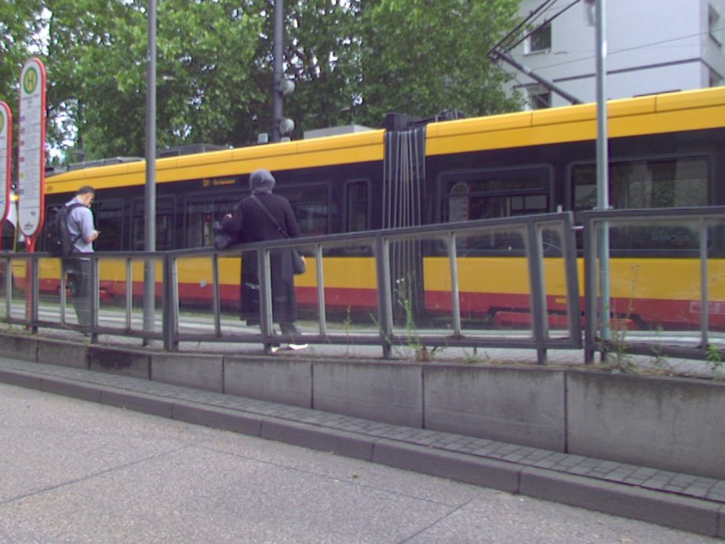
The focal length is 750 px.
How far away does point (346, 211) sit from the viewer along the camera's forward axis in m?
13.0

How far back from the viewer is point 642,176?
12.6 metres

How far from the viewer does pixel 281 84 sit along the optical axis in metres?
27.9

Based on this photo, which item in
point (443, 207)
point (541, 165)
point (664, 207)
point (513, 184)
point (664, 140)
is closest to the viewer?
point (664, 207)

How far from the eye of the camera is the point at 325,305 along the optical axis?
601cm

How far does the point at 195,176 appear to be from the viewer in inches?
599

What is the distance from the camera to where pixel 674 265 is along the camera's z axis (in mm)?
10059

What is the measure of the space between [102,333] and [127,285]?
2.26 ft

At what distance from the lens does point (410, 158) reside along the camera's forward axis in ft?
40.5

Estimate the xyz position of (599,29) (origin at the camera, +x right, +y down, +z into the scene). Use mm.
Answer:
(1455, -1464, 4787)

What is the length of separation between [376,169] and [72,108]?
32193 millimetres

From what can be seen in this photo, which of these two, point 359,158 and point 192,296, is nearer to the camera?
point 359,158

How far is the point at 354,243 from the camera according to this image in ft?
19.4

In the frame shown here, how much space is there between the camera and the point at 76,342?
818 cm

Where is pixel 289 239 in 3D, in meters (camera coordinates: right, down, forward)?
(-0.64, -0.28, 6.50)

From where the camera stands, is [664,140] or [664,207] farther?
[664,140]

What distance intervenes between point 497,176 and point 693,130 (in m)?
2.65

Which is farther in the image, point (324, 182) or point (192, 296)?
point (192, 296)

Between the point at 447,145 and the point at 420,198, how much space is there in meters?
0.93

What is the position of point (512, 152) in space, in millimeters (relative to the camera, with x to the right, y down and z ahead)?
(2170, -1716, 11266)

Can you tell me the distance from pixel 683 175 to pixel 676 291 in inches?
116

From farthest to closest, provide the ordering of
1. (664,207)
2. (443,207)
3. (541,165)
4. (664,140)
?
(443,207), (541,165), (664,140), (664,207)

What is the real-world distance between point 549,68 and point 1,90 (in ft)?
86.1
